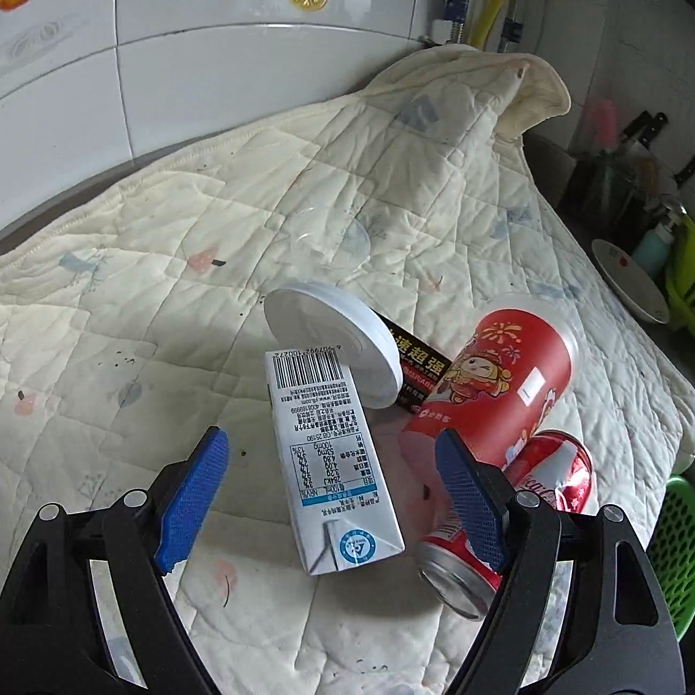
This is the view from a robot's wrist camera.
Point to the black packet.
x=418, y=364
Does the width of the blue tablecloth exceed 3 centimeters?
not in view
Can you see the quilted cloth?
yes
